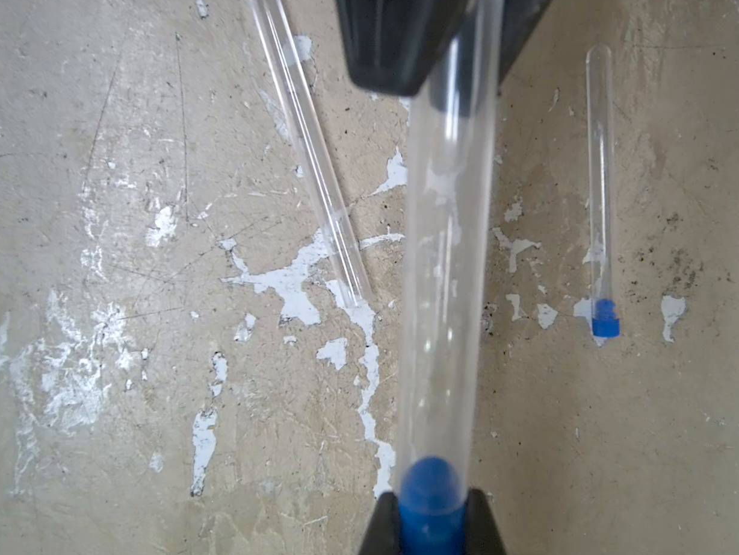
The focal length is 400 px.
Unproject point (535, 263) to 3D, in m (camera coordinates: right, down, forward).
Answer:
(0.101, -0.008, 0.233)

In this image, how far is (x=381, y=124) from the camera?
8.41 inches

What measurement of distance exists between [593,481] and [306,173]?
0.257m

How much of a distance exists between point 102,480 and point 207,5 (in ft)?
0.697

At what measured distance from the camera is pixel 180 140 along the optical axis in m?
0.202

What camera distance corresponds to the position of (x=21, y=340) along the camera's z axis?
0.201m

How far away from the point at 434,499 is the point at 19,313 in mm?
206

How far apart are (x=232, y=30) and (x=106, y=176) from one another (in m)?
0.084

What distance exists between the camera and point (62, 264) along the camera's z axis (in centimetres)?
20.1

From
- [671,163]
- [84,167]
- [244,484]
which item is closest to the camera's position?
[84,167]

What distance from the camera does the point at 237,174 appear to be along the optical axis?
0.678 feet

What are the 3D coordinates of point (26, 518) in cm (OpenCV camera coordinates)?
(-15.5, 10.3, 20.8)

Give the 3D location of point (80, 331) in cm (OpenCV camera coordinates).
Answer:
(-12.9, 2.3, 20.4)

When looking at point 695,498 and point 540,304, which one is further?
point 695,498

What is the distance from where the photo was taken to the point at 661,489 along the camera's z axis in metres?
0.261

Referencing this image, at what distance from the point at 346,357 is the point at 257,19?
160 mm

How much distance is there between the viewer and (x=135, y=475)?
0.213m

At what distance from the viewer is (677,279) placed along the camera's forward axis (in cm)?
24.9

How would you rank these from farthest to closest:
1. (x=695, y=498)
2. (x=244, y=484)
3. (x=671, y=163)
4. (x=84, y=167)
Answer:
1. (x=695, y=498)
2. (x=671, y=163)
3. (x=244, y=484)
4. (x=84, y=167)

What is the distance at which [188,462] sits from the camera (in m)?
0.215

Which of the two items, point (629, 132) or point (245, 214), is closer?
point (245, 214)
